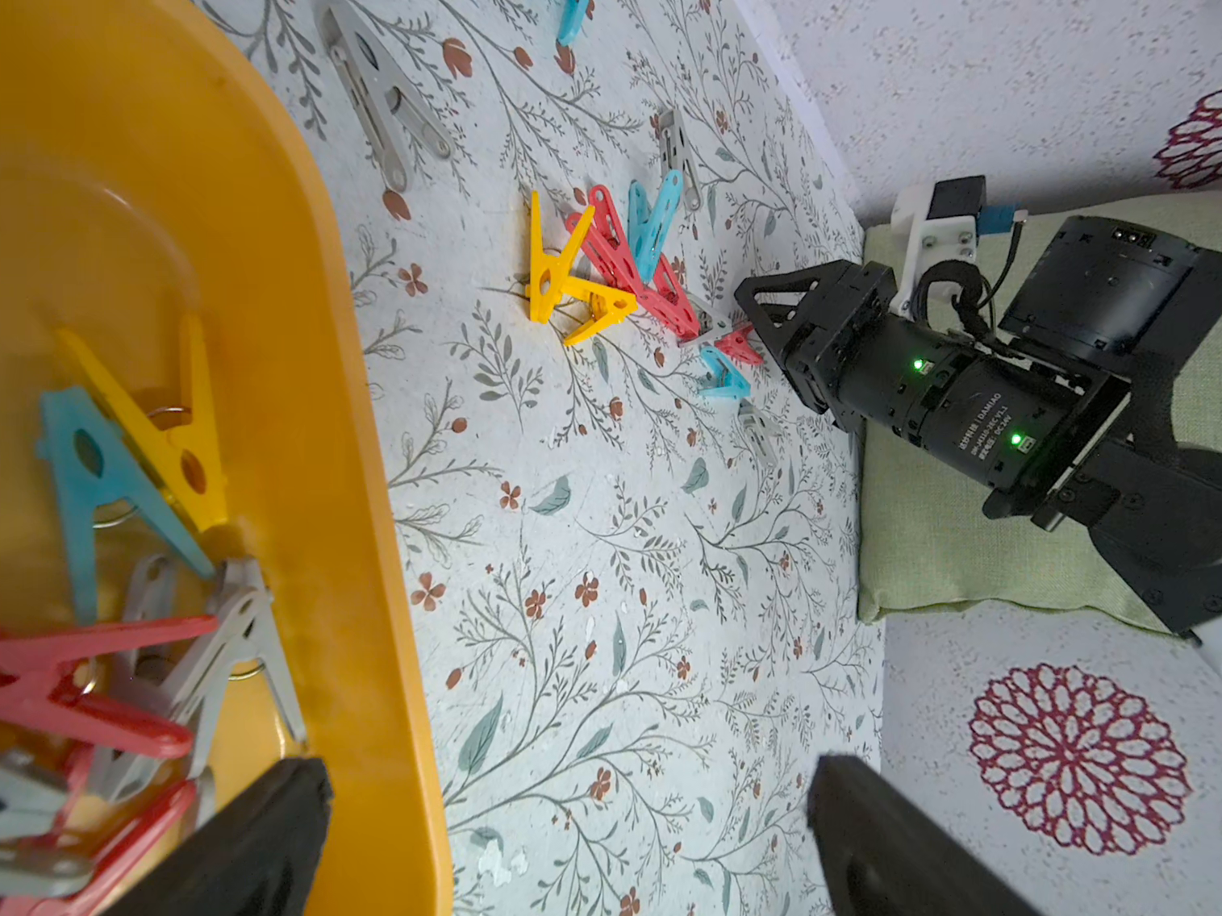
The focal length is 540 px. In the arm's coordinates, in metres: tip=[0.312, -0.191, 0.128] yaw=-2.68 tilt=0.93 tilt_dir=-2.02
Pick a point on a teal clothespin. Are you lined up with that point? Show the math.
Teal clothespin: at (96, 472)
Spot straight below the gripper: (407, 701)
Offset right in the picture: about -0.056 m
Offset up in the picture: about 0.055 m
Picture right, in the arm's axes = (cos(yaw), sin(yaw)) = (cos(-2.68), sin(-2.68)) = (-0.895, -0.445)
Picture up, in the arm's axes = (-sin(yaw), cos(yaw)) = (0.445, -0.895)
Move = offset right * picture right + offset up * picture up = -0.056 * (-0.895, -0.445) + 0.055 * (0.445, -0.895) = (0.075, -0.024) m
Target = tip + move = (0.312, -0.191) + (0.075, -0.024) = (0.387, -0.215) m
Length of the move = sqrt(0.075^2 + (-0.024)^2) = 0.079 m
Lined up (within 0.02 m)? 0.079 >= 0.02, so no
